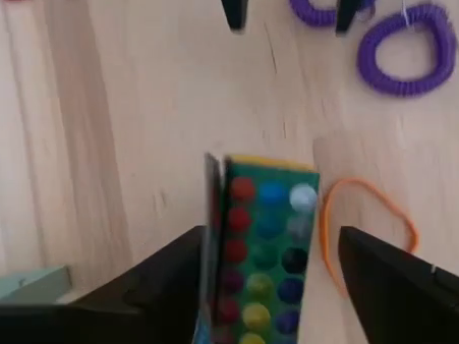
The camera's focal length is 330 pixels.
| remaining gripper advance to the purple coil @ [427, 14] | 10 centimetres |
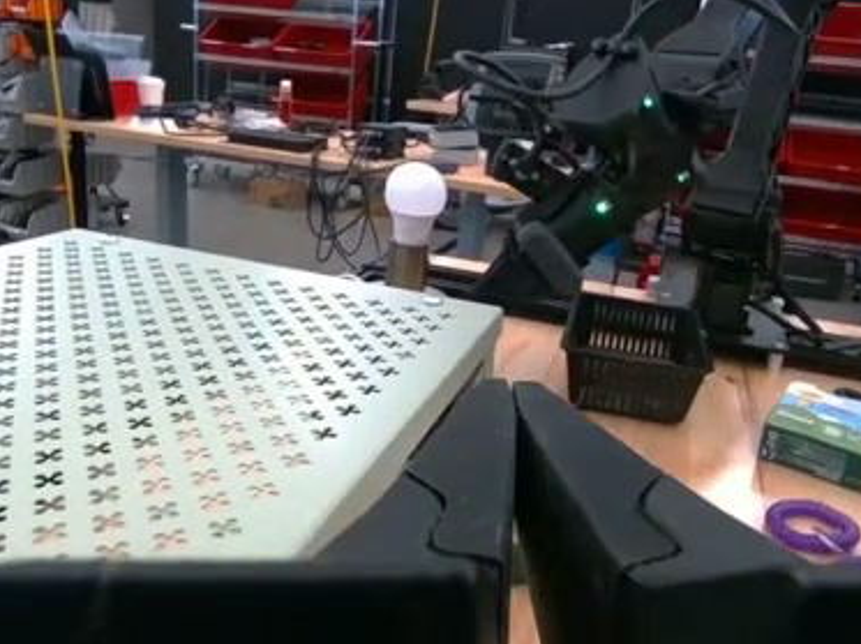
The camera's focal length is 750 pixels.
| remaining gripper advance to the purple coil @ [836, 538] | 27 centimetres |
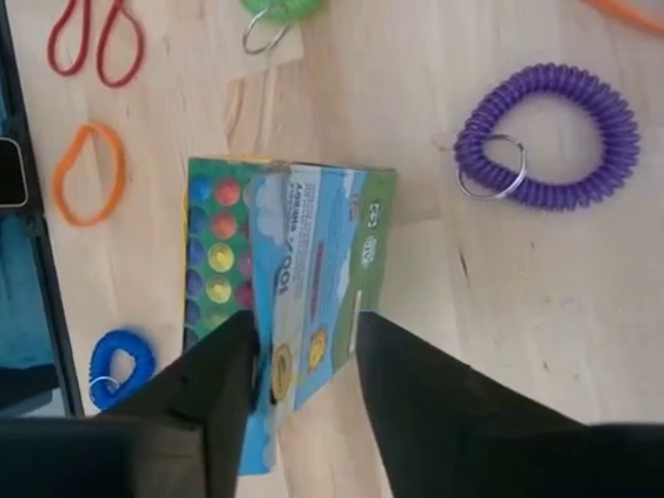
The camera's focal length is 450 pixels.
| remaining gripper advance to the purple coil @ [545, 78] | 6 centimetres |
